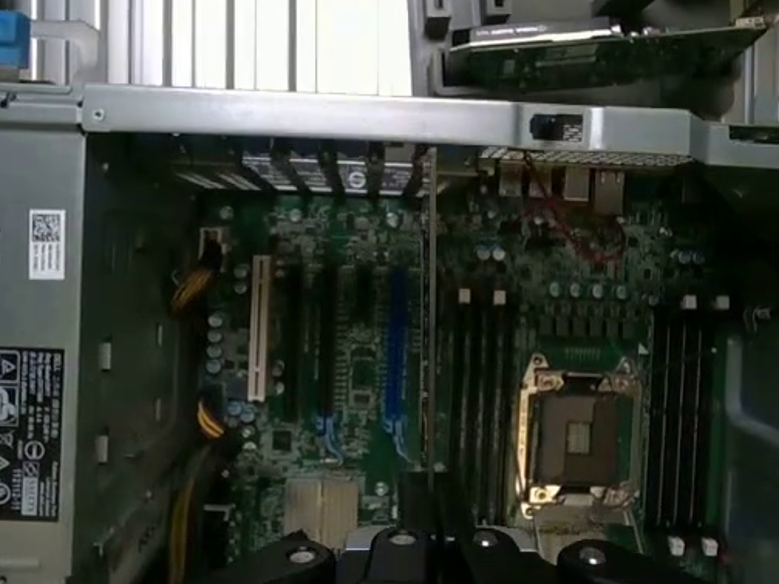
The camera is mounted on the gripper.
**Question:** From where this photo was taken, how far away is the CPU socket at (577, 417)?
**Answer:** About 14.9 inches from the camera.

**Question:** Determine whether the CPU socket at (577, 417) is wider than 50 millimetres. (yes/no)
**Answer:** Yes

